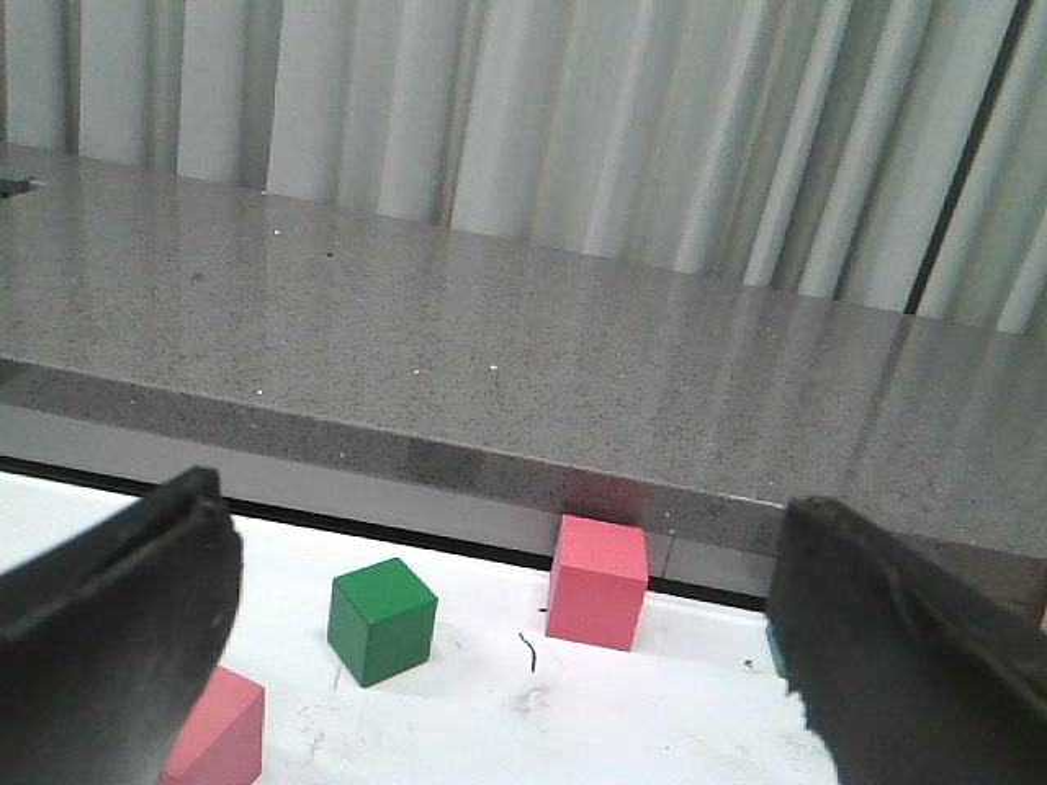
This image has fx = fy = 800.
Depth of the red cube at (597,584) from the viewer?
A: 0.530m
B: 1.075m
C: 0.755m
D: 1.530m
A
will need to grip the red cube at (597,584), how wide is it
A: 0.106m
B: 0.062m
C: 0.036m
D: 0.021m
B
